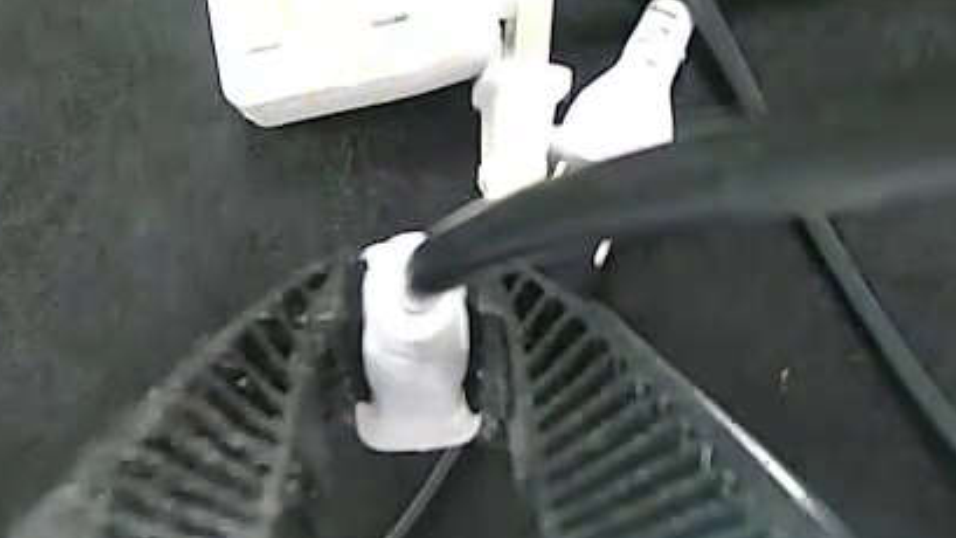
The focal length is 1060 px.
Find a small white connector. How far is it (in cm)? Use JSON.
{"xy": [522, 94], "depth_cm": 18.2}
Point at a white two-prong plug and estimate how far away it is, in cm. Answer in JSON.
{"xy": [410, 382], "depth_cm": 12.1}
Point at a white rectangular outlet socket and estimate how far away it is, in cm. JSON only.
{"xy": [361, 12], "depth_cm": 18.0}
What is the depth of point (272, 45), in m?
0.179
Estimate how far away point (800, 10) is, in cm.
20.2
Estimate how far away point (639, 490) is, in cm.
9.2
